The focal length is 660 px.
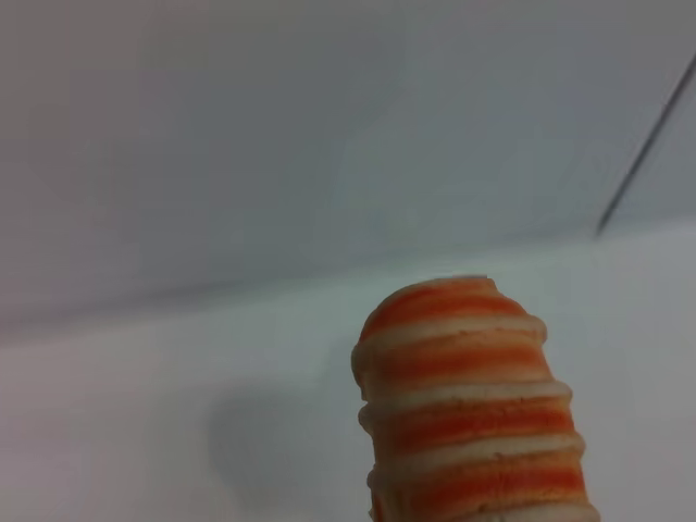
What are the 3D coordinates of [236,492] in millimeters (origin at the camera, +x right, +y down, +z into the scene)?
(-47, 102, 298)

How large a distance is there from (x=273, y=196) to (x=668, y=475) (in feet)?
0.740

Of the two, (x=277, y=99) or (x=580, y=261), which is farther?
(x=580, y=261)

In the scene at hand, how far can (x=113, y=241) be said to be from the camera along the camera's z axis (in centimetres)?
33.0

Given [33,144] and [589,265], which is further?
[589,265]

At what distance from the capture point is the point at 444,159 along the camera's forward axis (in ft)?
1.095

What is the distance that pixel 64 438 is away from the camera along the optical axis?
31.0cm

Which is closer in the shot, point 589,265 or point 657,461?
point 657,461

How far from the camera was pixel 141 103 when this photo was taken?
265 millimetres

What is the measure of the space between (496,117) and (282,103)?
4.14 inches

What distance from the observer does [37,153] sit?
0.893 feet

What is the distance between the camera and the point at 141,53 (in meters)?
0.246

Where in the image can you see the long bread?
[467,404]

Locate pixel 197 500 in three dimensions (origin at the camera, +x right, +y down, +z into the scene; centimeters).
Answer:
(-6.4, 10.5, 29.6)

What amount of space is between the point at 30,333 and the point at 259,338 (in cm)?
11.5

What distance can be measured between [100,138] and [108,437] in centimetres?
13.8

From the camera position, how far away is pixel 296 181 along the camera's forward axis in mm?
322

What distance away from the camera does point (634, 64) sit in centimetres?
30.3
